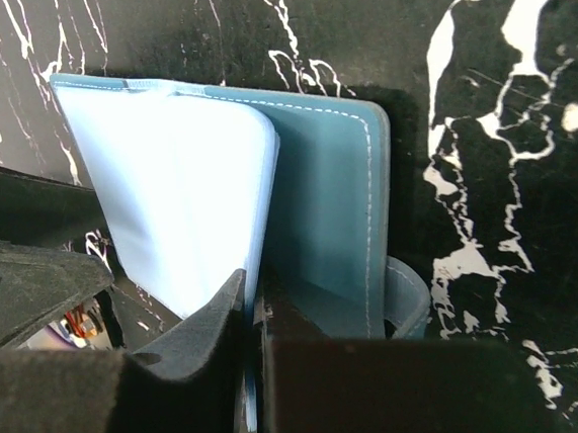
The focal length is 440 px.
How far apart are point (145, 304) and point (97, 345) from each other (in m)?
0.12

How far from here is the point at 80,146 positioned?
0.18 m

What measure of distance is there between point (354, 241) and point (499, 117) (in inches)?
1.81

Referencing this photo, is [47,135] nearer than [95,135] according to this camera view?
No

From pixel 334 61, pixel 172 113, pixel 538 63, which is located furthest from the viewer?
pixel 172 113

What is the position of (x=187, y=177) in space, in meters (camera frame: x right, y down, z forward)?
(-0.034, -0.013, 0.146)

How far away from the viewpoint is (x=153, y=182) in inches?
6.30

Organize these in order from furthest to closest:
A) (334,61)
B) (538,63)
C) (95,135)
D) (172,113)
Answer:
(95,135) > (172,113) > (334,61) > (538,63)

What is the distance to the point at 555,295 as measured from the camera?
3.66 inches

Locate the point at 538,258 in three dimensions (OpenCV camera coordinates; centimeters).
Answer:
(5.2, 0.9, 9.2)

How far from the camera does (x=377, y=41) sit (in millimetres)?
95

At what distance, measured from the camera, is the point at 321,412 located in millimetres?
31

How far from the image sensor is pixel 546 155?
83 millimetres

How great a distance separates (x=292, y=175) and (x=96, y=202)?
0.424 feet

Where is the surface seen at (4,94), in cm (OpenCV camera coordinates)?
(-16.7, -7.2, 25.1)

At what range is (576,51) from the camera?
7.4cm

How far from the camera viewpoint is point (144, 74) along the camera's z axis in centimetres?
15.4

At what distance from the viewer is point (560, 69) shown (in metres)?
0.08

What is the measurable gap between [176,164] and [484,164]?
96mm

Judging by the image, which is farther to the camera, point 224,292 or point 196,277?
point 196,277

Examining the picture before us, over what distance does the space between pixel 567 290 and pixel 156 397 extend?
0.09m

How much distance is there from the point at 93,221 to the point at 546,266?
192mm
